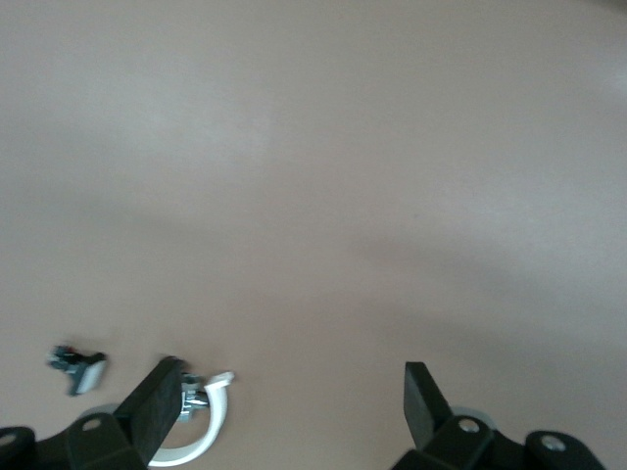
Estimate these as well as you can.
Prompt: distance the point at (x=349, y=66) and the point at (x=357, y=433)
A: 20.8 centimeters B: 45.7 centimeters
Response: B

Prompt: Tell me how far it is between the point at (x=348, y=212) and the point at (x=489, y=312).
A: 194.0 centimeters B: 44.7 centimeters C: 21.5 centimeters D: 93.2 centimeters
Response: C

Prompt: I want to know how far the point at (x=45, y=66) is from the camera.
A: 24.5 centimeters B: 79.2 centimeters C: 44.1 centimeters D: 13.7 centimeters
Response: C

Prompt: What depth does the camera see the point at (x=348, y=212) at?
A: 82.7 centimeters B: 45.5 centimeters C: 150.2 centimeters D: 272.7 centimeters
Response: B

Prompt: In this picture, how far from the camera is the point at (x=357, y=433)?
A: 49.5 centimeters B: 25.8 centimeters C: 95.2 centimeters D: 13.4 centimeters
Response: A

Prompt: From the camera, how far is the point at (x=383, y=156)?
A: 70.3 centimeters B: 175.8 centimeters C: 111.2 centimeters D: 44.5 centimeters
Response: D

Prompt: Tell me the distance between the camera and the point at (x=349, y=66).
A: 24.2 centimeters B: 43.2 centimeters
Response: B

